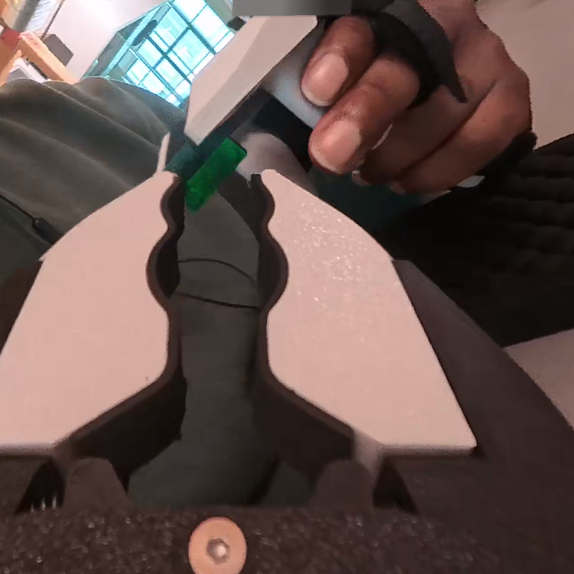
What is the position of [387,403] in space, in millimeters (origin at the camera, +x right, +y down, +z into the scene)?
(13, 15, 75)

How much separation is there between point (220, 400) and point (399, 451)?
18.1cm

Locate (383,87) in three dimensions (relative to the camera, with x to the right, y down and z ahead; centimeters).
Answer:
(2.8, -6.1, 14.4)

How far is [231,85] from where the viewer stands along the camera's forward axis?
124 mm

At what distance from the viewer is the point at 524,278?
236 mm

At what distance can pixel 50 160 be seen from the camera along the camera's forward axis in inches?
11.42

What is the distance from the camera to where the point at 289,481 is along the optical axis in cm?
23.8

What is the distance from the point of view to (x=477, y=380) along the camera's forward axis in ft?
0.261

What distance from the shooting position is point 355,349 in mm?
81

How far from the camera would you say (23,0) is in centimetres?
373.6

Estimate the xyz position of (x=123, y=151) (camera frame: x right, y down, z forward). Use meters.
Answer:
(-0.119, -0.100, 0.328)

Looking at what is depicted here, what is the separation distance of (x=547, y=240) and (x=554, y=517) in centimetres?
20.3

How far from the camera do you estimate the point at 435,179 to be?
0.658ft

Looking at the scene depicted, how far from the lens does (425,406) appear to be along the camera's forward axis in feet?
0.245
